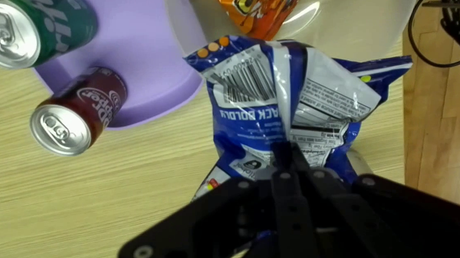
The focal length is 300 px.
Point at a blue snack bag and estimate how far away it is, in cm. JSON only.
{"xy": [290, 95], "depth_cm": 14.8}
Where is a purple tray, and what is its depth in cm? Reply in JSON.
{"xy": [134, 47], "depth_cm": 33.9}
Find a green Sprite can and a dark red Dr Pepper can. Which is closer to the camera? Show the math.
Green Sprite can: at (28, 26), depth: about 22.8 cm
Dark red Dr Pepper can: at (72, 118), depth: about 26.4 cm
Comparison: 22.8 < 26.4
Closer to the camera: green Sprite can
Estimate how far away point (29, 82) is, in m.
0.361
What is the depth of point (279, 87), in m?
0.147
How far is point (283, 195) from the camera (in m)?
0.106
